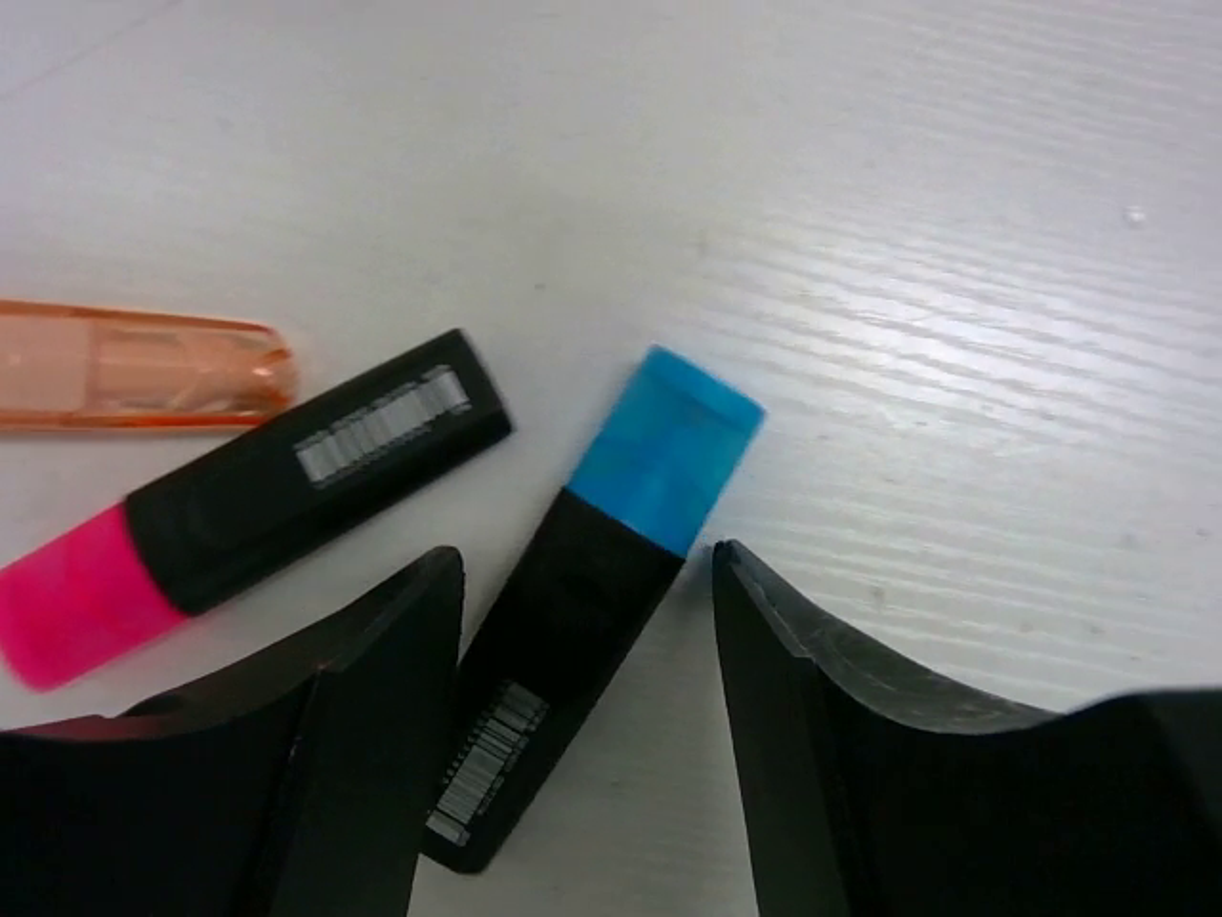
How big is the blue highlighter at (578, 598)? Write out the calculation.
Real size: about 10.7 cm
Edge pixels: (426, 853), (712, 376)
Apparent size = sqrt((712 - 426)^2 + (853 - 376)^2) = 556 px
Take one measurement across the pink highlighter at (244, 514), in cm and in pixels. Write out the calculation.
Real size: about 2.6 cm
Edge pixels: (212, 453), (274, 571)
Apparent size = sqrt((274 - 212)^2 + (571 - 453)^2) = 133 px
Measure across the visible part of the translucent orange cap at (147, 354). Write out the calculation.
Real size: about 2.3 cm
Edge pixels: (147, 314), (147, 428)
Apparent size = 428 - 314 = 114 px
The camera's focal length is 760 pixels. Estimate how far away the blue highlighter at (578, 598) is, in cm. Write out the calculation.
Distance from the camera = focal length * real size / apparent size = 760 * 10.7 / 556 = 14.6 cm
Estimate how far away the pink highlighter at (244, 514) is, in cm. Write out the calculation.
Distance from the camera = focal length * real size / apparent size = 760 * 2.6 / 133 = 14.9 cm
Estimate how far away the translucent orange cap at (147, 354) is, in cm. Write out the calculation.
Distance from the camera = focal length * real size / apparent size = 760 * 2.3 / 114 = 15.3 cm
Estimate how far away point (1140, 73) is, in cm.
15.1
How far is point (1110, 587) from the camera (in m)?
0.149
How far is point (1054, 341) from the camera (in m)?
0.150
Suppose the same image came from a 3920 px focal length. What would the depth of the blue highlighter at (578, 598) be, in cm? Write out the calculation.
Distance from the camera = focal length * real size / apparent size = 3920 * 10.7 / 556 = 75.4 cm
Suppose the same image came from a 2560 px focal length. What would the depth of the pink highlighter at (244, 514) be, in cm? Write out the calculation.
Distance from the camera = focal length * real size / apparent size = 2560 * 2.6 / 133 = 50.0 cm
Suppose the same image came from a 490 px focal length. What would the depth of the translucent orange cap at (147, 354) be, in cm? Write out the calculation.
Distance from the camera = focal length * real size / apparent size = 490 * 2.3 / 114 = 9.9 cm
